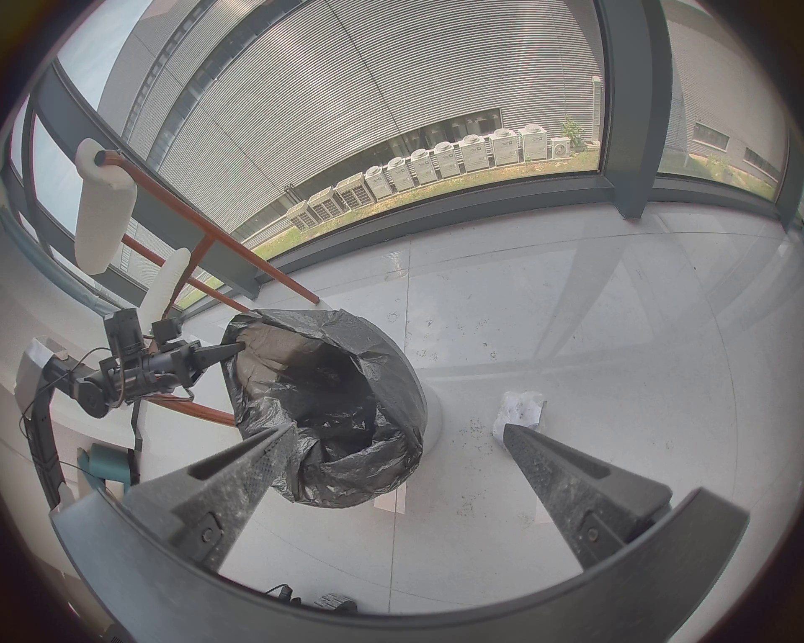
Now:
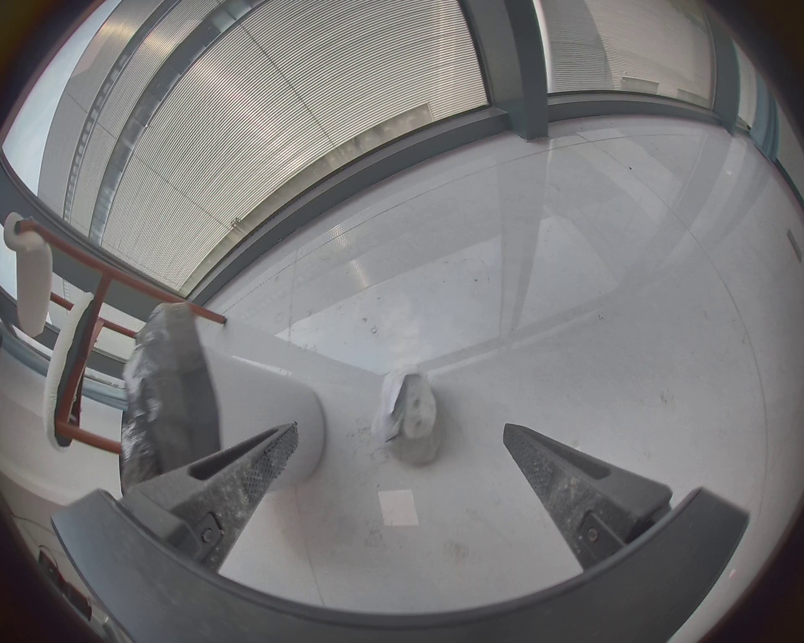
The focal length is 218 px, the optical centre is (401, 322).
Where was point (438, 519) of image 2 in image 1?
[524, 491]
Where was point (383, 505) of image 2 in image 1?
[487, 478]
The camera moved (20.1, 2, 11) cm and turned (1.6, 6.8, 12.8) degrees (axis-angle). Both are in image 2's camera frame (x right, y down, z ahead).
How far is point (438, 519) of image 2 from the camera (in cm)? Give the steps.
Same point in image 1: (524, 491)
Lens distortion: too large to triangulate
Estimated depth ~ 20.2 cm
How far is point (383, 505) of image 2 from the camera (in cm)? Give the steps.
Same point in image 1: (487, 478)
Lens distortion: too large to triangulate
Estimated depth ~ 23.1 cm
